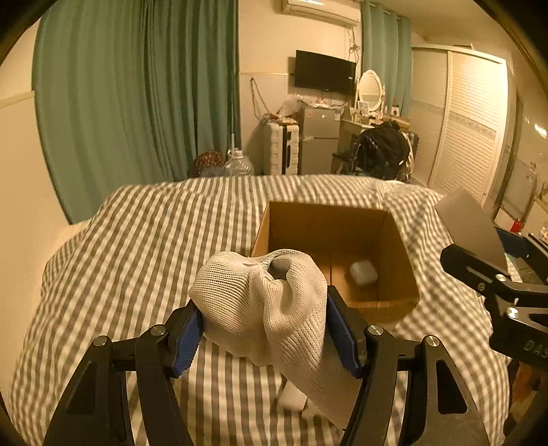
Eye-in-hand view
[request] Camera-to-white sock at x=270, y=308 range, in cm? Return JSON.
[reply] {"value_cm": 8.9}
[request] how much deeper in the frame is the point at x=168, y=174 than the cardboard box at x=399, y=240
Use cm. Return JSON.
[reply] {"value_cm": 182.2}
[request] Okay, the point at x=237, y=387 versus the point at x=370, y=211: which one's closer to the camera? Return JSON.
[reply] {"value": "point at x=237, y=387"}
[request] Any idea how far the point at x=192, y=166 is from the white sock at x=270, y=308, in cm? Return JSON.
[reply] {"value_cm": 241.0}
[request] Measure the cardboard box at x=399, y=240 to the point at x=370, y=211, straight line. Use cm. Return JSON.
[reply] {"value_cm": 7.8}
[request] Estimate the camera's range to the point at x=236, y=348. Use cm. Return JSON.
[reply] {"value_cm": 10.0}
[request] What is the depth separation between the point at x=267, y=59 and the point at x=194, y=119, the farther of the two, in cm? Return JSON.
[reply] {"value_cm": 34.7}
